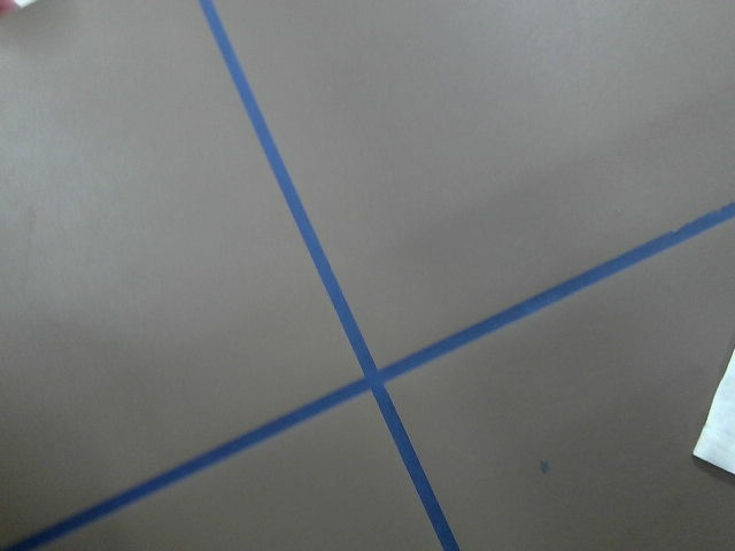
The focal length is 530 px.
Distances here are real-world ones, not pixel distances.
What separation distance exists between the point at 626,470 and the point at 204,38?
44.3cm

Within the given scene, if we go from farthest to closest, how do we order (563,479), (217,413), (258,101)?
(258,101) > (217,413) > (563,479)

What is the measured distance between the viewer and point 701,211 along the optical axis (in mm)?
373

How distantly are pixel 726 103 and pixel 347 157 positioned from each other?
0.276 meters

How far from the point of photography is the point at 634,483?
351mm

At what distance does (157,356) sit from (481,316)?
236mm

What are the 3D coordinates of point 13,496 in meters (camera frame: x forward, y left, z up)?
(0.386, 0.258, -0.159)

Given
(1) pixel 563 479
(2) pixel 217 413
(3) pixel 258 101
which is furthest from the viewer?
(3) pixel 258 101

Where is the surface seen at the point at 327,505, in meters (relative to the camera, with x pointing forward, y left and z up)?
(0.366, 0.028, -0.156)

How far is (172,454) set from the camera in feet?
1.248

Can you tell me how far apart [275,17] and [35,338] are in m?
0.308

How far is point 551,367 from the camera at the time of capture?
36.7 centimetres

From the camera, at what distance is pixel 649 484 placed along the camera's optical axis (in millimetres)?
350

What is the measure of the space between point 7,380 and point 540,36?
477 millimetres

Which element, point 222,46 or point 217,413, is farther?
point 222,46

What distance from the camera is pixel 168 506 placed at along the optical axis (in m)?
0.375

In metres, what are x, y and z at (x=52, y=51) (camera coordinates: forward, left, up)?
(0.434, 0.258, 0.186)

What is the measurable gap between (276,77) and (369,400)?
0.255 m

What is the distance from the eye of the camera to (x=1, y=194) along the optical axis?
1.381 ft

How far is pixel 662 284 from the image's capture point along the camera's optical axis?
0.368m

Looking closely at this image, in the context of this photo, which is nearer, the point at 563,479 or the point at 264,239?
the point at 563,479

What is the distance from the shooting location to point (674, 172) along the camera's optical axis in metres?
0.378

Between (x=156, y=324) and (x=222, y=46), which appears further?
(x=222, y=46)
